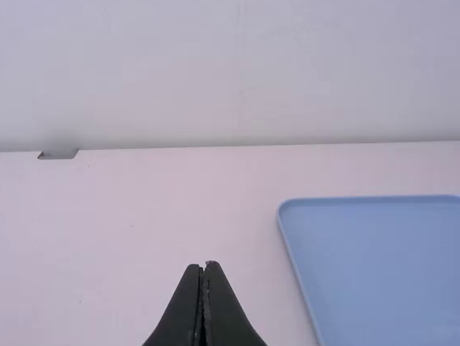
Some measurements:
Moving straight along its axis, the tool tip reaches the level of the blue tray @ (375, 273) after 17.9 centimeters.
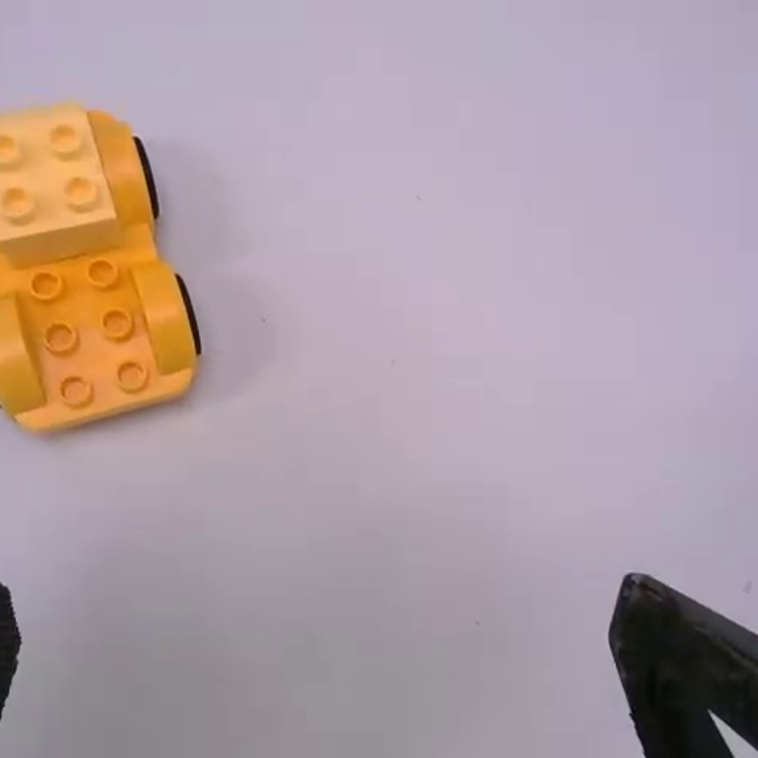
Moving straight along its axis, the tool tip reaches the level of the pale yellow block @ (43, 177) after 10.3 centimeters.
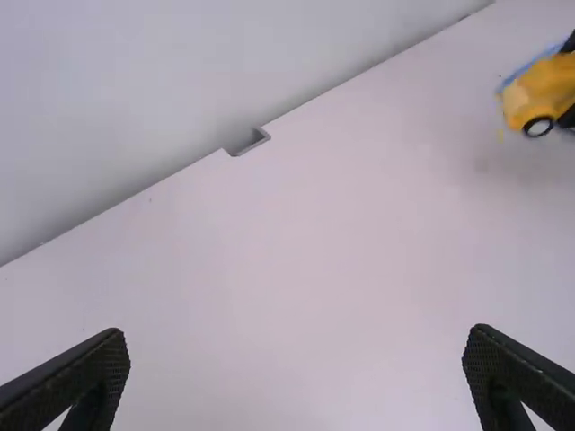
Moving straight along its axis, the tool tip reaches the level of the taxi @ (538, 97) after 27.6 centimeters.
